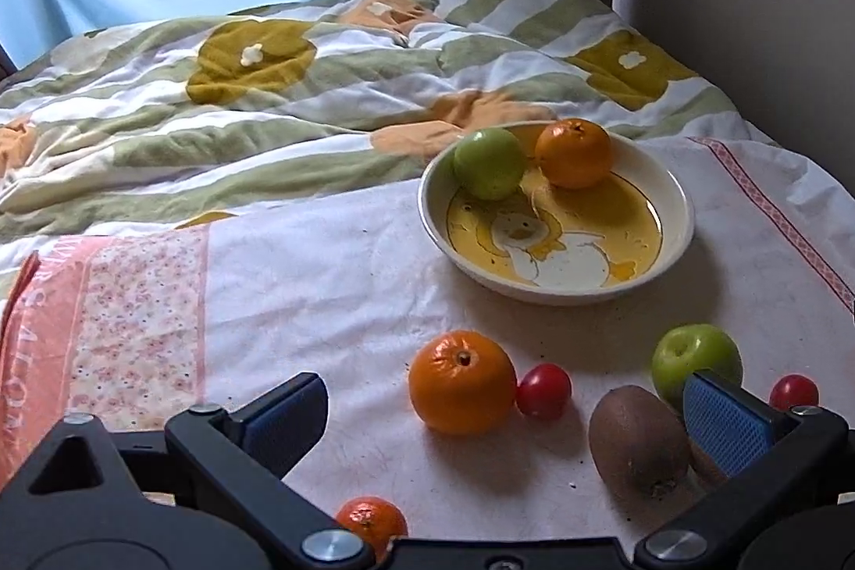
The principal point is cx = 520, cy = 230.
### Express the location of the green apple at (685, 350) relative to the camera as a 3D vector in cm, with the axes being x forward, y right, z up.
(30.8, 9.9, -5.8)

